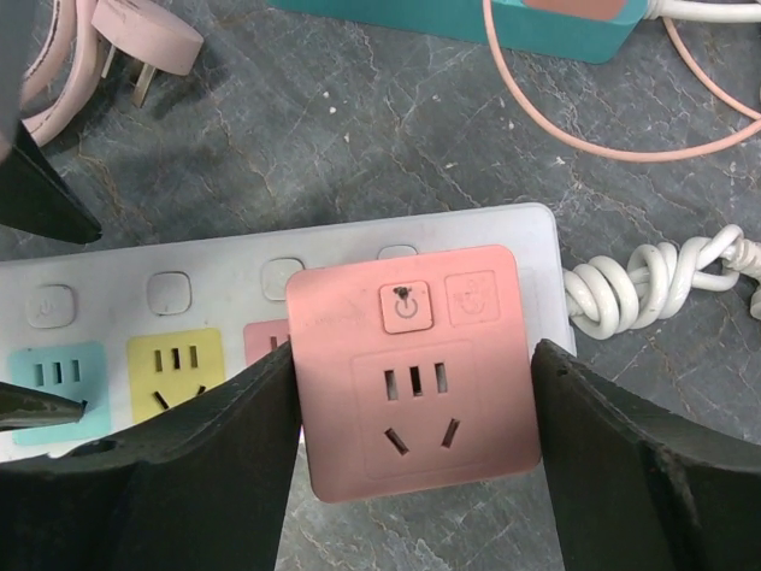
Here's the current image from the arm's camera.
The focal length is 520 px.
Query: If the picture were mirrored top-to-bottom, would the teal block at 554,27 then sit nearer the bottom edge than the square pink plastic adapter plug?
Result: yes
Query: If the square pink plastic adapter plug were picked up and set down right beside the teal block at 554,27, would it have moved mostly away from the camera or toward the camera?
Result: away from the camera
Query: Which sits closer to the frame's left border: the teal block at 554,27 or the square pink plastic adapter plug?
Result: the square pink plastic adapter plug
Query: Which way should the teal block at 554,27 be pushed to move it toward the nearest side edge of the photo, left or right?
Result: right
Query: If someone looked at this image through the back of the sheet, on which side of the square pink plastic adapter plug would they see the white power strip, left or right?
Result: right
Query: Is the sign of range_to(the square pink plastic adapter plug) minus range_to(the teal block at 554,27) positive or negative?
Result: negative
